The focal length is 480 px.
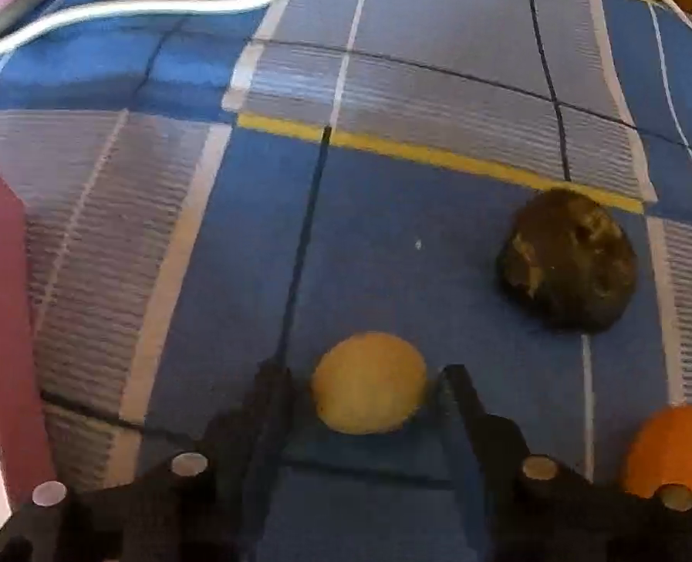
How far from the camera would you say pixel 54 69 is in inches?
6.69

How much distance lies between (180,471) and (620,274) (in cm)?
13.0

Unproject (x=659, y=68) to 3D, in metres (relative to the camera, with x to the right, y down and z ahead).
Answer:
(0.174, -0.115, 0.201)

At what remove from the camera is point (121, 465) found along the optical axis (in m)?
0.110

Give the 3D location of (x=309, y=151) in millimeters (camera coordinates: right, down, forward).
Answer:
(-13, -44, 159)

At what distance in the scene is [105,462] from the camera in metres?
0.110

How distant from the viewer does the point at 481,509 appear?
67 millimetres

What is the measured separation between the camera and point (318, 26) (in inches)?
7.44

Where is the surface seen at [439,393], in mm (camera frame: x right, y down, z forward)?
(22, 27, 110)

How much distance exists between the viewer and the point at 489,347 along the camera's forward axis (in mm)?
137

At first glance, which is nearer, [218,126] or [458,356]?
[458,356]

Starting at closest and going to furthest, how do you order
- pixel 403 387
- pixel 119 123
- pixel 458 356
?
pixel 403 387 < pixel 458 356 < pixel 119 123

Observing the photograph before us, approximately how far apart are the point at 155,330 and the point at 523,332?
11.0 cm

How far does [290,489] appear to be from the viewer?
0.377 ft

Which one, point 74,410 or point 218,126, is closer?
point 74,410

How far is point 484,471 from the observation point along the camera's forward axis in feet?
0.241

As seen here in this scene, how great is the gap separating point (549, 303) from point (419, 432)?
0.054 meters

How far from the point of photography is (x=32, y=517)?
0.055 m

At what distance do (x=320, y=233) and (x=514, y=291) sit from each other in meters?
0.063

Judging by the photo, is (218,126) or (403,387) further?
(218,126)

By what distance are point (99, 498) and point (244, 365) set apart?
0.064 meters

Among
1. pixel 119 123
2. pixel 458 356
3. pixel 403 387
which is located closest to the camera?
pixel 403 387

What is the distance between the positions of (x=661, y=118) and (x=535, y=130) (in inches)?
3.37
